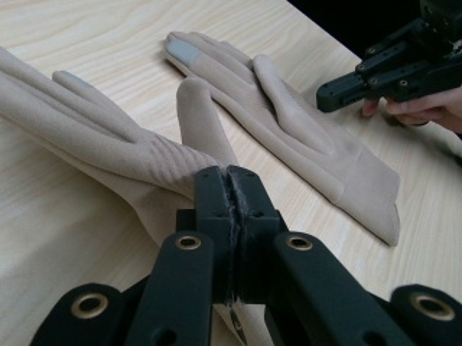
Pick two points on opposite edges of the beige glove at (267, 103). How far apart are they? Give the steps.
True size ≈ 23.6 cm
Edges: (190, 34), (398, 220)
Size in pixels = sqrt((398 - 190)^2 + (220 - 34)^2) = 279 px
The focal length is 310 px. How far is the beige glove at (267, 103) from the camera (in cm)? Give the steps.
Distance from the camera = focal length * true size / size in pixels = 310 * 23.6 / 279 = 26.2 cm
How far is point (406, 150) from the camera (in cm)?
33.3
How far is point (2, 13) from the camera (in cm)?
22.0
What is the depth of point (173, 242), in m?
0.072
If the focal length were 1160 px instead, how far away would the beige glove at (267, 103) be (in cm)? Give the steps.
Distance from the camera = focal length * true size / size in pixels = 1160 * 23.6 / 279 = 98.1 cm
